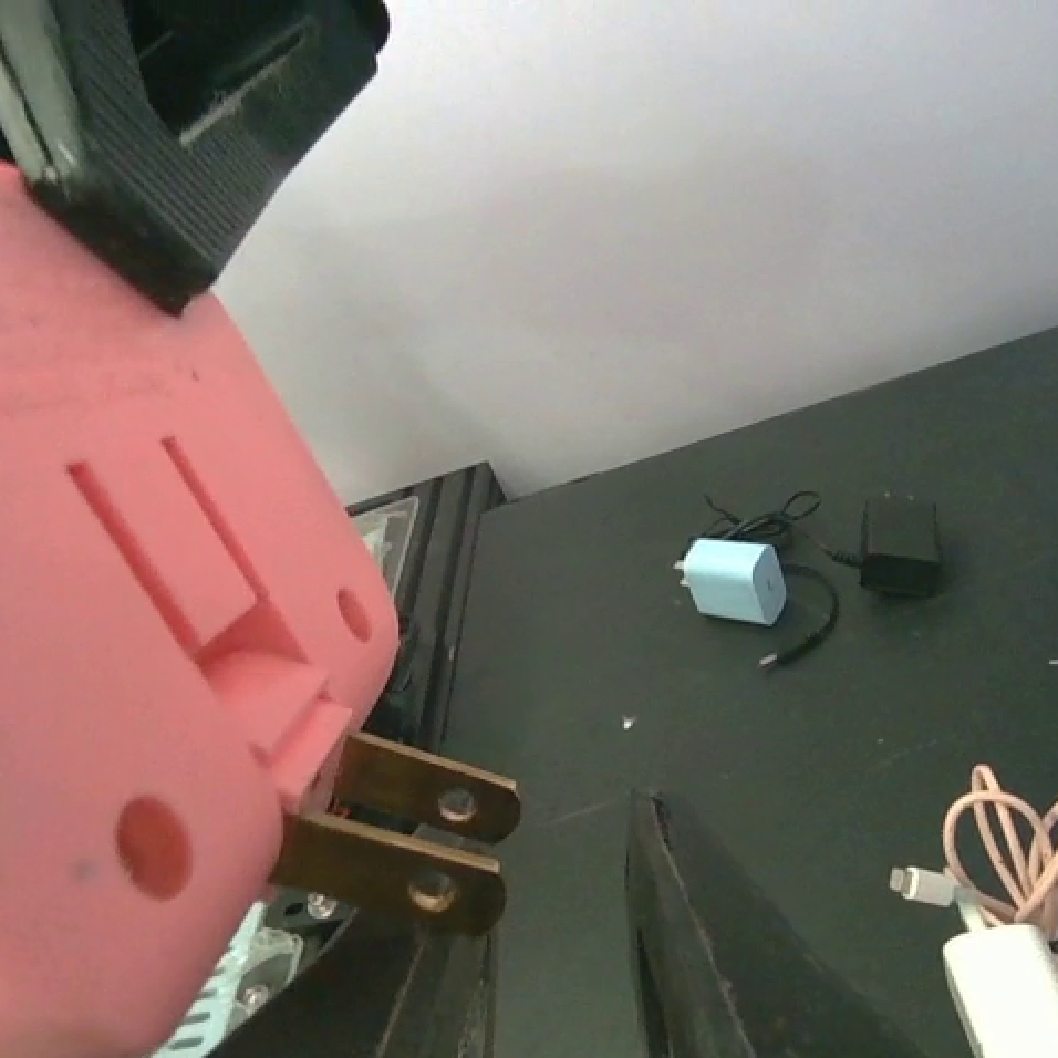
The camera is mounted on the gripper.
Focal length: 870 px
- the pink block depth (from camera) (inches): 2.1
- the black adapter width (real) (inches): 1.5
